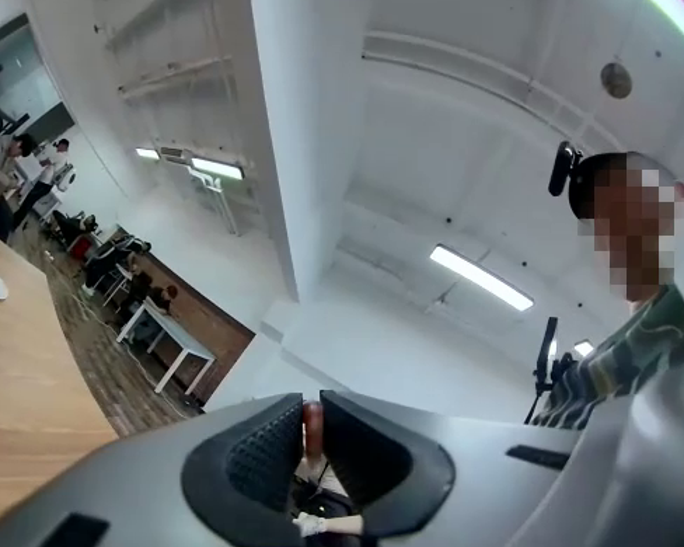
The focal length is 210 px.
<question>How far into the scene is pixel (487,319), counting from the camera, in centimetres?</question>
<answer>293.8 cm</answer>
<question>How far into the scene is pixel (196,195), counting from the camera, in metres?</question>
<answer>4.053 m</answer>
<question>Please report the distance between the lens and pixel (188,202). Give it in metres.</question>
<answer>4.222 m</answer>
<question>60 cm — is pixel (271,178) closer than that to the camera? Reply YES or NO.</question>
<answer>NO</answer>
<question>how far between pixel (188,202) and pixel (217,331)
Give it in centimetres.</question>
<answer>348.6 cm</answer>
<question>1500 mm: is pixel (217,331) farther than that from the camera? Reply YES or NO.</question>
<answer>YES</answer>
